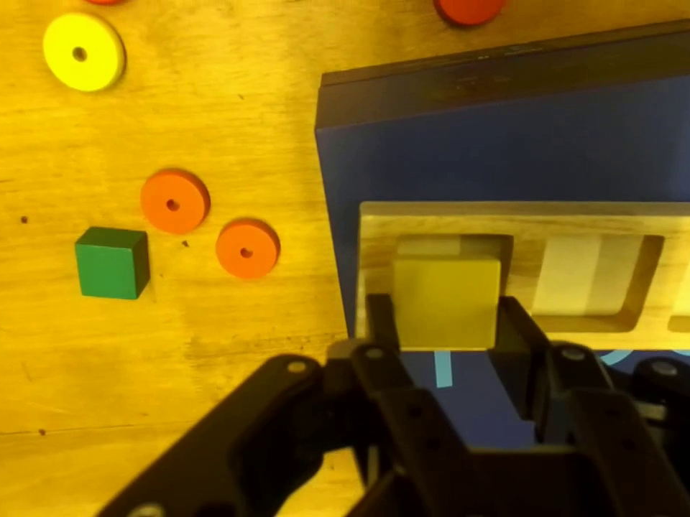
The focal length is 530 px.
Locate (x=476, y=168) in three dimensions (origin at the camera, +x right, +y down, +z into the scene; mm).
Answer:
(43, -30, 174)

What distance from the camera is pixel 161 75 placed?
0.898ft

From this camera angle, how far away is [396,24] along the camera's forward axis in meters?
0.265

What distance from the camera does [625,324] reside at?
0.195m

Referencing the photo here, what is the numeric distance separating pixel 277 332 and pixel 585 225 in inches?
8.77

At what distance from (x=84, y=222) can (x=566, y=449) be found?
292mm

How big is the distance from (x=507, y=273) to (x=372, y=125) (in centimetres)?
6.7

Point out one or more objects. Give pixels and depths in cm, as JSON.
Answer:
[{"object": "yellow block", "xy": [448, 304], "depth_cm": 15.8}]

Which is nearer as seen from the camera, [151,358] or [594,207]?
[594,207]

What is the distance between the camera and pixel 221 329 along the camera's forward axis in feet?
1.133

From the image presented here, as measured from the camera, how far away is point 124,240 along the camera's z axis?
0.300m

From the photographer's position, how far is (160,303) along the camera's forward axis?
1.100 feet

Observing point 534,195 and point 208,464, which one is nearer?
point 208,464

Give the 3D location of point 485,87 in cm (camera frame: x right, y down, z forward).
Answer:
(5.0, -6.1, 18.8)

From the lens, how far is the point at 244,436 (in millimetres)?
96

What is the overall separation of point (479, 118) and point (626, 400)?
9.9 cm

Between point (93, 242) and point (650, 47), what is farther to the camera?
point (93, 242)

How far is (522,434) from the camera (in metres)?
0.231
